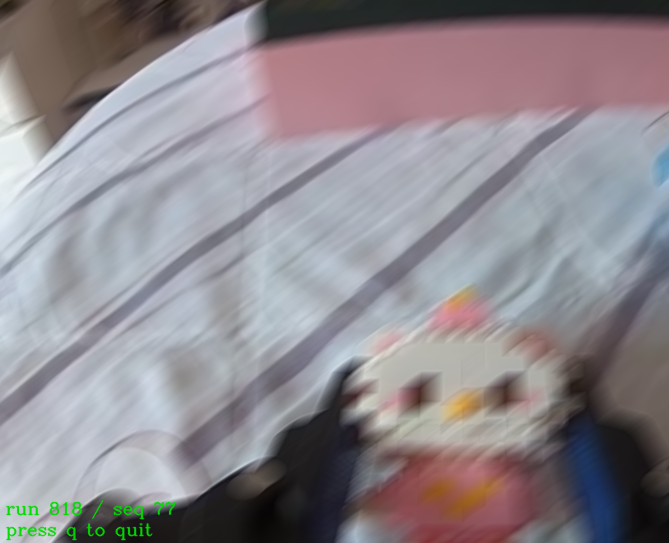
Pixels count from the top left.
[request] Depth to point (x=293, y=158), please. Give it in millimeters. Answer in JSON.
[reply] {"answer_mm": 219}
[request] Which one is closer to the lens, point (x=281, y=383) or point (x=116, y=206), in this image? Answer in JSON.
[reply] {"answer": "point (x=281, y=383)"}
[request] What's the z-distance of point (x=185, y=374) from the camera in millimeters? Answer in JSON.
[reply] {"answer_mm": 152}
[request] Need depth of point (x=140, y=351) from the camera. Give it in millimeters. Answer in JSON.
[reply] {"answer_mm": 160}
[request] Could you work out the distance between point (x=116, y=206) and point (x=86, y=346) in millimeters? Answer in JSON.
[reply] {"answer_mm": 71}
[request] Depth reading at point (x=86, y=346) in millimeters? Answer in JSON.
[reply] {"answer_mm": 165}
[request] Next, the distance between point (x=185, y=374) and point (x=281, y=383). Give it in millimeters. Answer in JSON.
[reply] {"answer_mm": 30}
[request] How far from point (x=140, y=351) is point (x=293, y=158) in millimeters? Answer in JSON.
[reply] {"answer_mm": 103}
